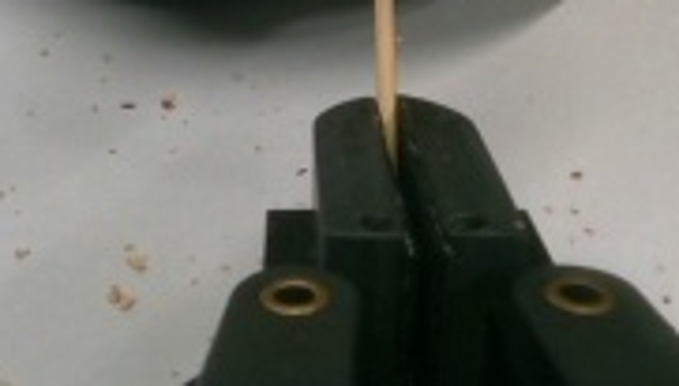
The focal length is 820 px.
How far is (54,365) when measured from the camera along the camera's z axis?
0.15 m

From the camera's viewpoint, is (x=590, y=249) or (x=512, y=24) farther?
(x=512, y=24)

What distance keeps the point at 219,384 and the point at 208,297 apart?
95 millimetres

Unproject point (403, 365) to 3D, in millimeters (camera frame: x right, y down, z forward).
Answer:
(6, 17, 84)

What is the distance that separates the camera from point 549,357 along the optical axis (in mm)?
65

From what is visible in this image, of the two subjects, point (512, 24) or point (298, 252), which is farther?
point (512, 24)

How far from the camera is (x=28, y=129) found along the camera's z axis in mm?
172

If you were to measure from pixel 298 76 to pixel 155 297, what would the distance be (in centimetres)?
6.1

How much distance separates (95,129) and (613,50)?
12.3 centimetres

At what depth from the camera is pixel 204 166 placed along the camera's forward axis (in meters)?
0.17

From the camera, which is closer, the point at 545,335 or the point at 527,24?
the point at 545,335

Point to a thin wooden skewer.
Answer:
(380, 39)

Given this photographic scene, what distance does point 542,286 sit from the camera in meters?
0.07

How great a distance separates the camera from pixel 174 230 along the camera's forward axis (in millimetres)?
163

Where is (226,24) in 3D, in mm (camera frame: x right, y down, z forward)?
(-27, -41, 191)

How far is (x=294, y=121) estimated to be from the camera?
0.586 feet

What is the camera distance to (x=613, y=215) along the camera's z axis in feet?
0.57

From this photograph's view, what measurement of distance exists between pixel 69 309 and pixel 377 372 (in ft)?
0.29
